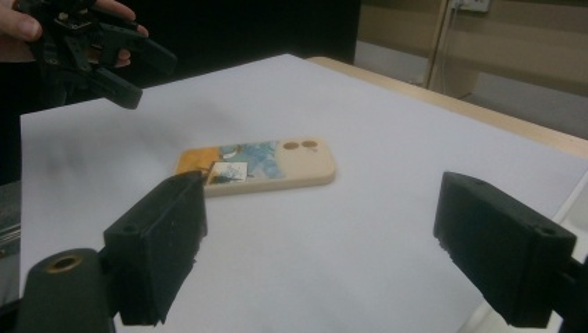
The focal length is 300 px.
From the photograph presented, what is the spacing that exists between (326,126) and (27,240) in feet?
1.092

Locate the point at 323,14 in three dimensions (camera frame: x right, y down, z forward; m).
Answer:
(0.133, -0.678, 1.339)

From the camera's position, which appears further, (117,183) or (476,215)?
(117,183)

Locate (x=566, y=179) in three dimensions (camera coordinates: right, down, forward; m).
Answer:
(0.277, 0.013, 0.305)

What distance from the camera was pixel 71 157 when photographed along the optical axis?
35.9 cm

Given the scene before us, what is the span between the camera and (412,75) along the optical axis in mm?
2343

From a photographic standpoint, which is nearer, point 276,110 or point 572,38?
point 276,110

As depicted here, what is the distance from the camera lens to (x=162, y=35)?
909 mm

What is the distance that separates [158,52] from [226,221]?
0.224 meters

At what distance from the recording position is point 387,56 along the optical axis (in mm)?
2524

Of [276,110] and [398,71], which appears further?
[398,71]

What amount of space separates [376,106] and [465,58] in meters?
1.430

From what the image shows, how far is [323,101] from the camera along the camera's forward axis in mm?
473

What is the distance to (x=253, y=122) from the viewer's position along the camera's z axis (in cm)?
42.2

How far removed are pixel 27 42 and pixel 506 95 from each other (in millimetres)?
2447

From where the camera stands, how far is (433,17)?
159.3 cm

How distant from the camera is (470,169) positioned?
32.1cm

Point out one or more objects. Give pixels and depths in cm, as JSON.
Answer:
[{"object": "case", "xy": [260, 165], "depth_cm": 32.0}]
